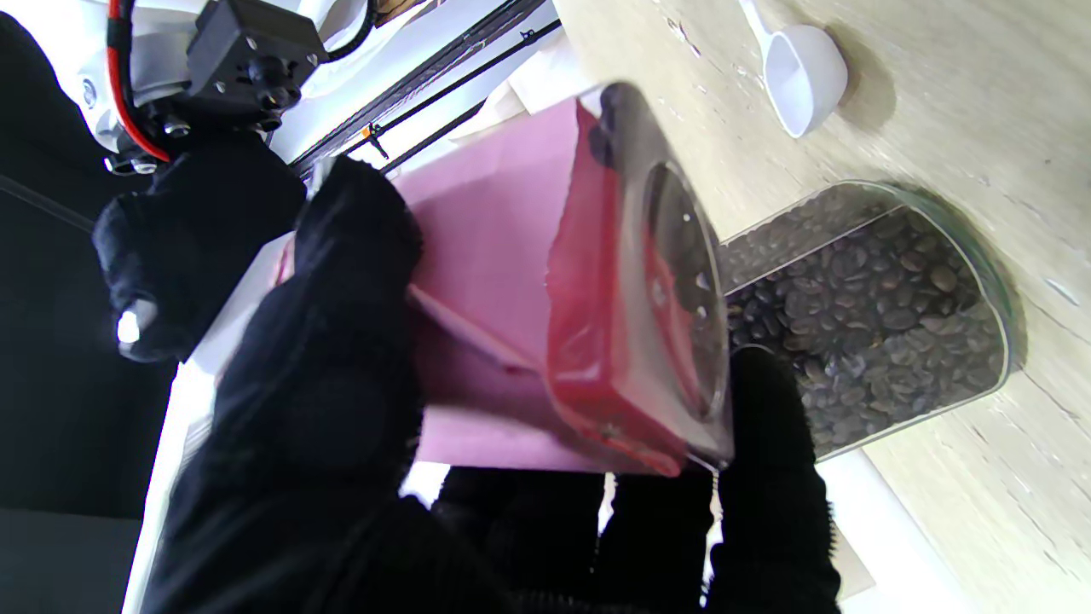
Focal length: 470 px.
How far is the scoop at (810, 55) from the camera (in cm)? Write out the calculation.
Real span ~ 3.5 cm
Endpoints: (764, 70), (837, 47)
Span in pixels = sqrt((837 - 764)**2 + (70 - 47)**2) = 77 px
Distance = focal length * real span / span in pixels = 470 * 3.5 / 77 = 21.4 cm
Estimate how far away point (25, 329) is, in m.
1.956
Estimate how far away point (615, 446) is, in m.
0.076
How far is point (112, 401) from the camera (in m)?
2.162
